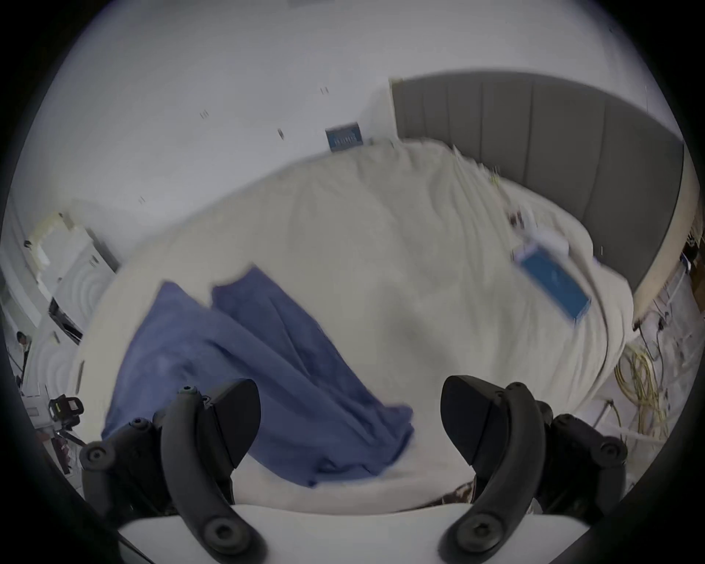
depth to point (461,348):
21.3 centimeters
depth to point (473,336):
21.7 centimeters
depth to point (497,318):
21.9 centimeters
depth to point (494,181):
37.4 centimeters
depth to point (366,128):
92.3 centimeters
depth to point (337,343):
25.3 centimeters
